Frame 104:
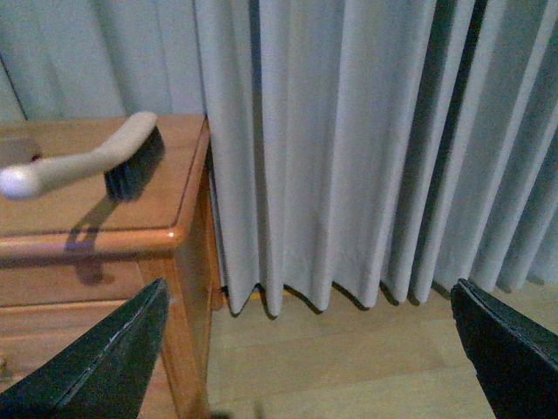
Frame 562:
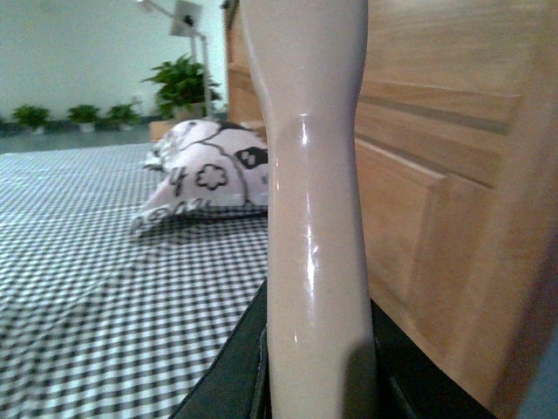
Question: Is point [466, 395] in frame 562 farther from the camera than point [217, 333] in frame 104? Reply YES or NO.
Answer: NO

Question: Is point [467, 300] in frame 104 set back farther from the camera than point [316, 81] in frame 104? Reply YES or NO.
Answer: NO

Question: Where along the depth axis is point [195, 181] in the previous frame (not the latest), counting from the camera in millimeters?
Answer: 474 mm

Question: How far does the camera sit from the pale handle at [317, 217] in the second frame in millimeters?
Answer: 80 mm

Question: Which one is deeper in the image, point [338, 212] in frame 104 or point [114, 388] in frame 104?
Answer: point [338, 212] in frame 104

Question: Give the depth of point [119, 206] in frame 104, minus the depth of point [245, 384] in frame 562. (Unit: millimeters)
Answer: 336 mm

